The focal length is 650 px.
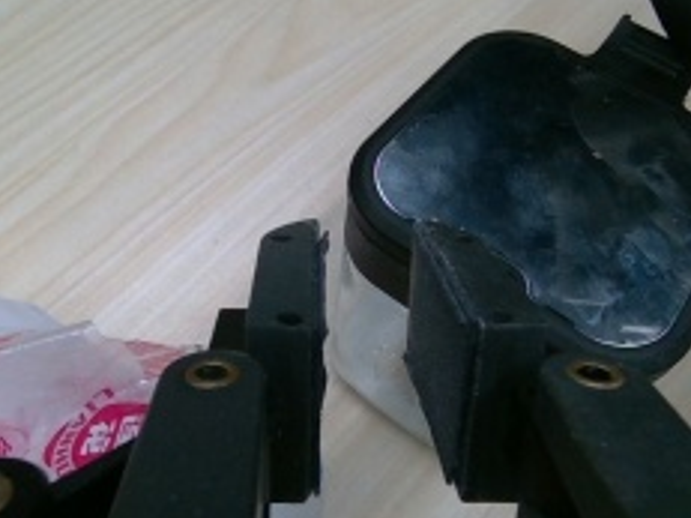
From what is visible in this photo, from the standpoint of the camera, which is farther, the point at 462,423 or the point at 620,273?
the point at 620,273

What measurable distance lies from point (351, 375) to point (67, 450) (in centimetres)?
8.8

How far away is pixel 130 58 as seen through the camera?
270mm

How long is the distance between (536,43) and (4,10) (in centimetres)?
23.7

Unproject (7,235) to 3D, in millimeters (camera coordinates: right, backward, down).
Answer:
(-117, -220, -8)

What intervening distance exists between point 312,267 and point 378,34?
0.22 metres

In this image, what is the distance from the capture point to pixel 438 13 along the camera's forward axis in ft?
0.98

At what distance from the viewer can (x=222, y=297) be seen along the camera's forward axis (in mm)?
213

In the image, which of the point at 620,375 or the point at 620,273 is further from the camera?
the point at 620,273

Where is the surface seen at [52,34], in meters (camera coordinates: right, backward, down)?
(-0.125, -0.274, -0.096)

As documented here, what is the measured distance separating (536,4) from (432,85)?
194 millimetres

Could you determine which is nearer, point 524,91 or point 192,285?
point 524,91

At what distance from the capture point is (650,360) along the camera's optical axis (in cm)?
11.7

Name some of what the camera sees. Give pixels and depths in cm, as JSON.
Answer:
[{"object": "black-rimmed shiny lid", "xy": [563, 202], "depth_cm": 13.2}]

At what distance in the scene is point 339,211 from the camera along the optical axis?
0.24m

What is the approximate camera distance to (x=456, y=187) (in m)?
0.13

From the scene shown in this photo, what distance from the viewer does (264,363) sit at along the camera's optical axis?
7.8cm

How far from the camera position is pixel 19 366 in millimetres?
135
